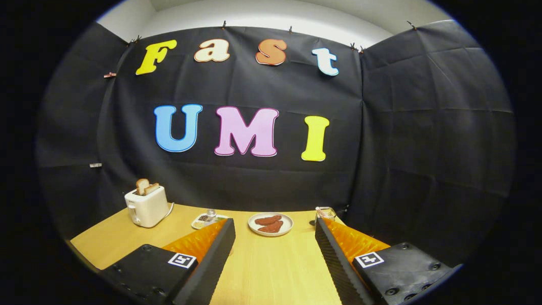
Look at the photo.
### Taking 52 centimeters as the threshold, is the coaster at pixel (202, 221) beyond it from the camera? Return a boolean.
True

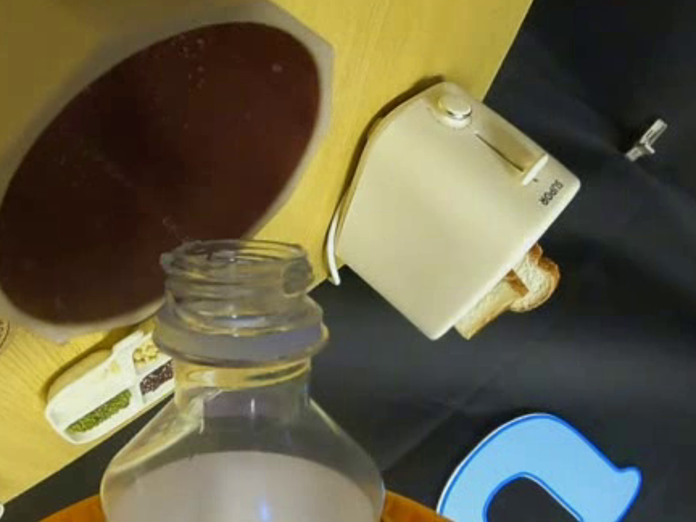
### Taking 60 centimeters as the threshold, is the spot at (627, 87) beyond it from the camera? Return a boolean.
True

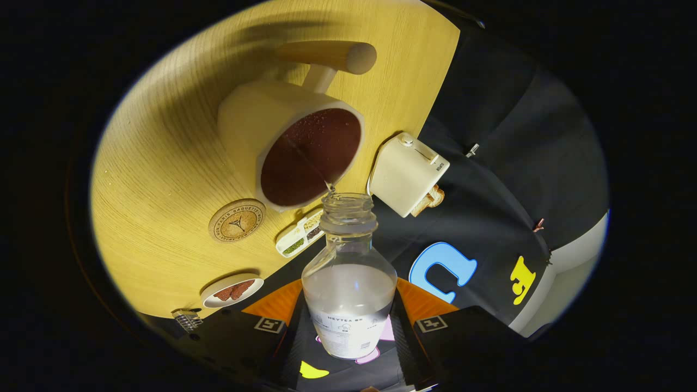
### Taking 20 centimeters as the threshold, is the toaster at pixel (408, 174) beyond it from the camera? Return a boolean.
True

